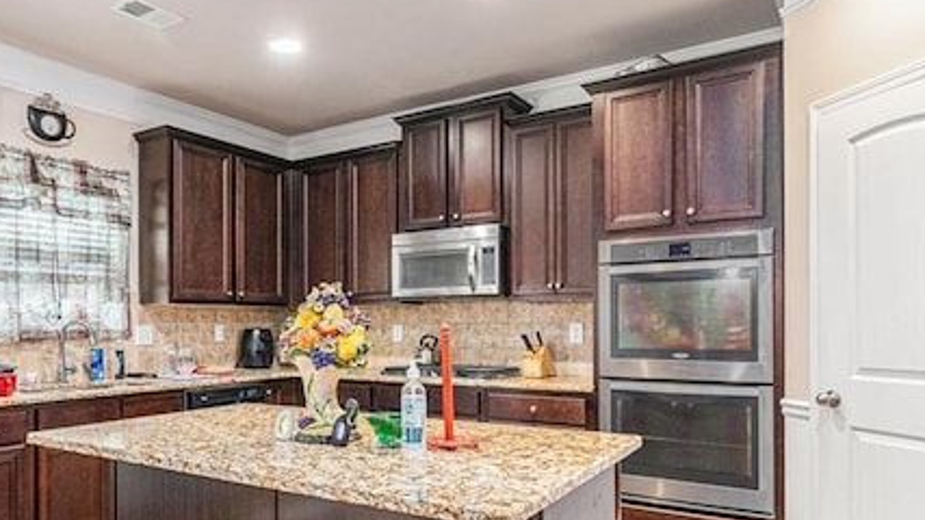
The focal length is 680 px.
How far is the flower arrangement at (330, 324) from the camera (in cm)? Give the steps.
Endpoints: (279, 335), (369, 335)
Actual size ≈ 26.9 cm
Size in pixels = 369 - 279 = 90 px
Distance = focal length · actual size / size in pixels = 680 · 26.9 / 90 = 203.2 cm
